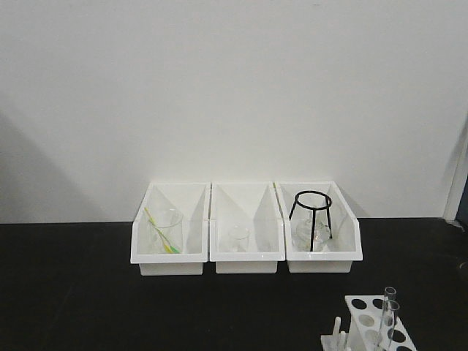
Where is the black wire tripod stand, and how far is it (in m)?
(296, 202), 0.920 m
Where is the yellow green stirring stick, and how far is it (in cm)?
(169, 248), 83.0 cm
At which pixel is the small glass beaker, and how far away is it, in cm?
(238, 236), 88.0 cm
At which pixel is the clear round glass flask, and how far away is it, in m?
(321, 232), 0.852 m
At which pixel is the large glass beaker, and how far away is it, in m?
(163, 225), 0.927 m
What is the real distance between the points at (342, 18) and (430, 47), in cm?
20.9
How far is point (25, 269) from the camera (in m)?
0.788
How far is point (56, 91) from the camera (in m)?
0.811
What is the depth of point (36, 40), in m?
0.766
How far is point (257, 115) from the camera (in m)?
0.848
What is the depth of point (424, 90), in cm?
83.5
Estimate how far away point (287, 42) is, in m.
0.783
